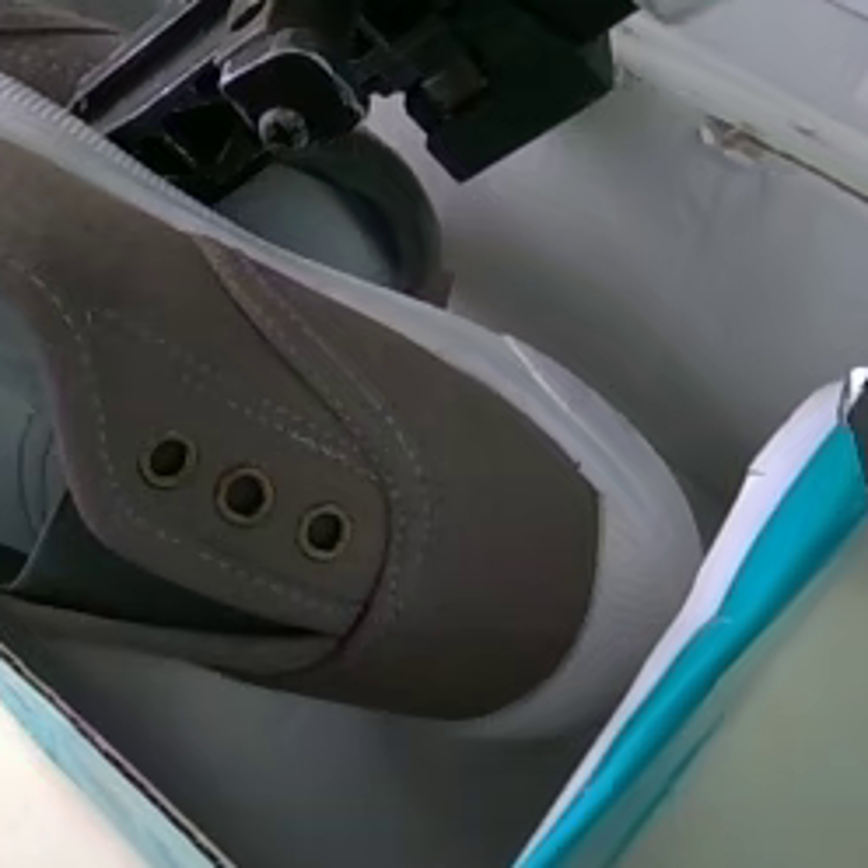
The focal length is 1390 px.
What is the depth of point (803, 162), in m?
0.194
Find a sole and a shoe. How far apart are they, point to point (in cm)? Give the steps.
Sole: at (645, 537), depth ≈ 18.1 cm
Shoe: at (327, 491), depth ≈ 16.3 cm
Difference across the image ≈ 4.3 cm
Depth difference = 18.1 − 16.3 = 1.8 cm
Distance = √(difference across the image² + depth difference²) = √(4.3² + 1.8²) = 4.7 cm
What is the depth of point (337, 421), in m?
0.163
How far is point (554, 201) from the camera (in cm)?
23.2
